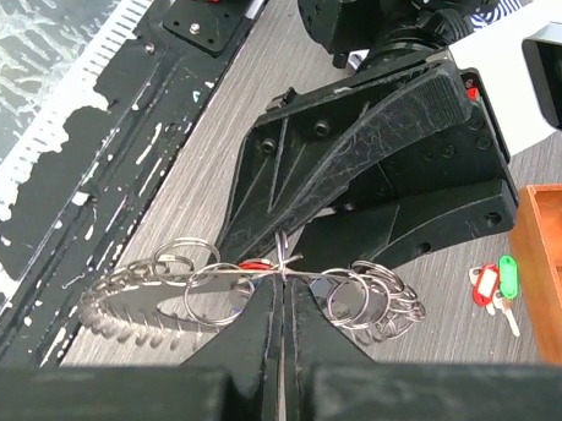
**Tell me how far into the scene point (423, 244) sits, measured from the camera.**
21.2 centimetres

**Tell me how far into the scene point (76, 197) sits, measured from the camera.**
43.9 centimetres

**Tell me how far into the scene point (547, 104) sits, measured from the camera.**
18.9 centimetres

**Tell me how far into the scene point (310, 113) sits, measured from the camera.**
20.7 centimetres

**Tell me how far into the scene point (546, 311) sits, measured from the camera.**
48.8 centimetres

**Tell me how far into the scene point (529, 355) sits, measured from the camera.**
49.6 centimetres

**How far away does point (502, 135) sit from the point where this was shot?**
20.1 centimetres

